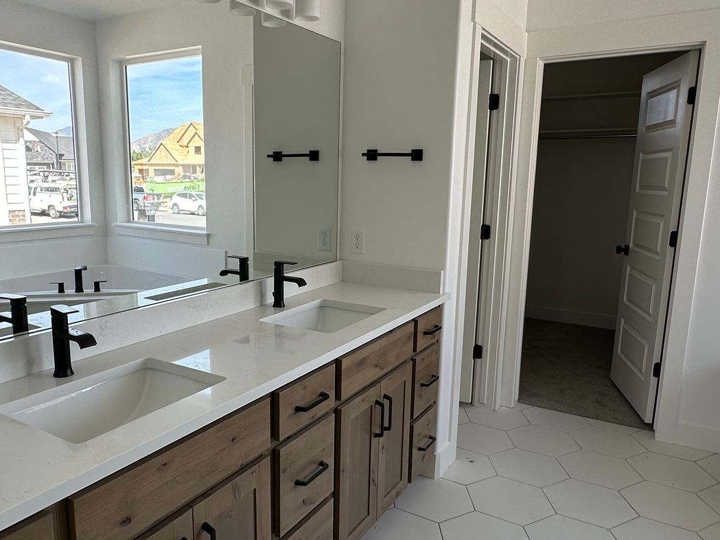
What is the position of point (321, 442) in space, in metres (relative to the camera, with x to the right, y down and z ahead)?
(-0.13, 0.53, 1.74)

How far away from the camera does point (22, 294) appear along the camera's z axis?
1.44m

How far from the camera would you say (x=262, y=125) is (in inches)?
88.7

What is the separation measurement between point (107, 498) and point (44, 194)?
0.89 meters

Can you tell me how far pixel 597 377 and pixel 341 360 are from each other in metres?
2.93

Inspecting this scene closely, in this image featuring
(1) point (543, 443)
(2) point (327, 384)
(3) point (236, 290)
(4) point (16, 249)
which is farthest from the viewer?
(1) point (543, 443)

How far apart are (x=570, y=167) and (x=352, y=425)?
13.8 feet

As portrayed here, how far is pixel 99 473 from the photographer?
1.00m

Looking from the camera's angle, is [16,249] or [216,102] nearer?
[16,249]

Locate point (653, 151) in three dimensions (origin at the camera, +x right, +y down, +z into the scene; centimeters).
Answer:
(168, -68, 349)

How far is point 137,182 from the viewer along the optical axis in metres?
1.78

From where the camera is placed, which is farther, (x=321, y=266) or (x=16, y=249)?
(x=321, y=266)

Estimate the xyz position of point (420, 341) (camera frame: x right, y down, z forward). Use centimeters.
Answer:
(24, 30, 240)

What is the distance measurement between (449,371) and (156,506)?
72.1 inches

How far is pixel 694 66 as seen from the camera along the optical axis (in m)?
3.02

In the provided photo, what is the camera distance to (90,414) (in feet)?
4.56

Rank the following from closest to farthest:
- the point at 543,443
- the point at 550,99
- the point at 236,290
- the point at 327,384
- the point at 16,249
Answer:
1. the point at 16,249
2. the point at 327,384
3. the point at 236,290
4. the point at 543,443
5. the point at 550,99

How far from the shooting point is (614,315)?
211 inches

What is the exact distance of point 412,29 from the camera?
249 cm

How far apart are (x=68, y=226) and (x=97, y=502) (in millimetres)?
871

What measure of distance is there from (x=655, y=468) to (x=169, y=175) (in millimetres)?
2666

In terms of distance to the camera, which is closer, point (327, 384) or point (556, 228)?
point (327, 384)

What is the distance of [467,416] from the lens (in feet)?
11.3
